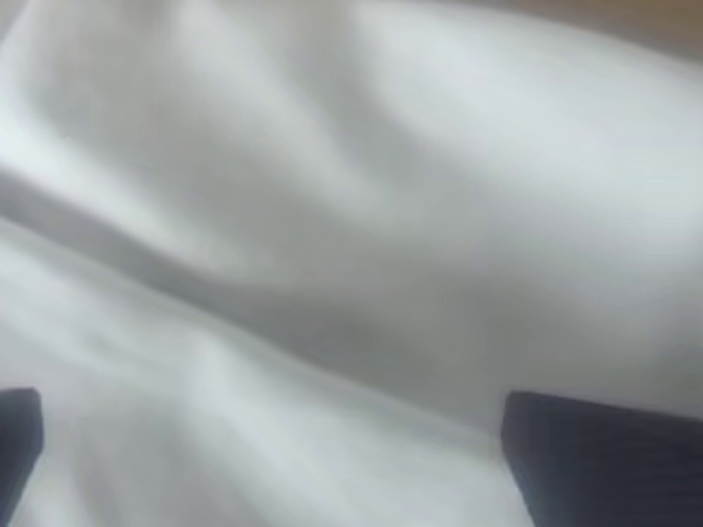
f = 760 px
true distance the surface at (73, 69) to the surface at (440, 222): 10.4 cm
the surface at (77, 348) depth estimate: 18.1 cm
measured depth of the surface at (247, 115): 16.1 cm
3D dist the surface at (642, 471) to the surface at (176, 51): 13.8 cm
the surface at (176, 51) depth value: 16.8 cm
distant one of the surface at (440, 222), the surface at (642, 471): The surface at (440, 222)
